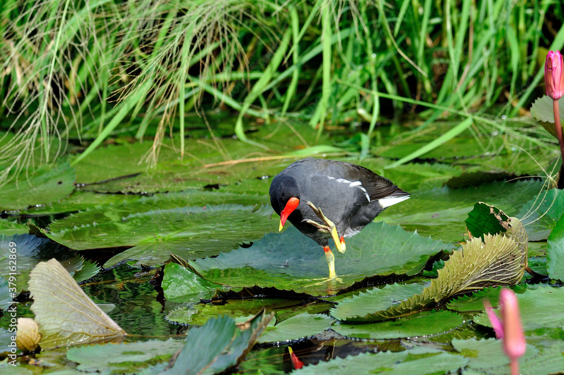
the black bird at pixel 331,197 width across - 0.22 m
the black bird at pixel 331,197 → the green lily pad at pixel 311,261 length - 0.11 m
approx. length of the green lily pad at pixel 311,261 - 0.39 m
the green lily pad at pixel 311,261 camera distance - 1.30 m
